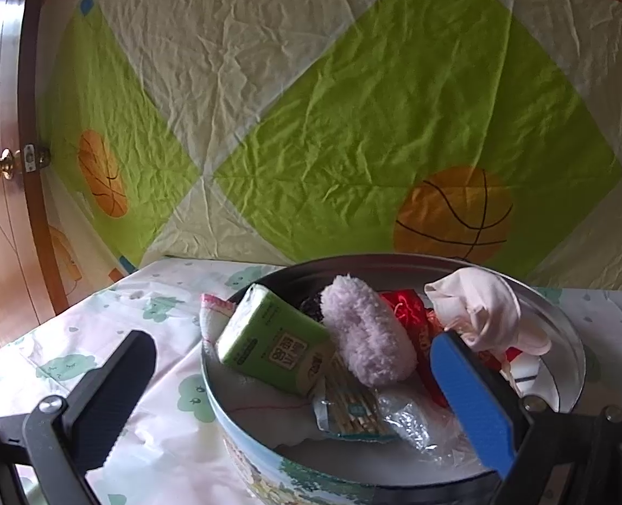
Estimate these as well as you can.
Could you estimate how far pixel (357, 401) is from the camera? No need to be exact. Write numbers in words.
eighteen centimetres
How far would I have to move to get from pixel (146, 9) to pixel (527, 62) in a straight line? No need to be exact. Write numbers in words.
fifty-one centimetres
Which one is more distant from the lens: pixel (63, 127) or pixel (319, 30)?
pixel (63, 127)
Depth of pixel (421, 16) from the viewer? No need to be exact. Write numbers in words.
twenty-eight centimetres
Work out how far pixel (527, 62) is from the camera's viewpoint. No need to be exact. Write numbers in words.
twenty-six centimetres
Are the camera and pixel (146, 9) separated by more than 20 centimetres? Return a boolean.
true
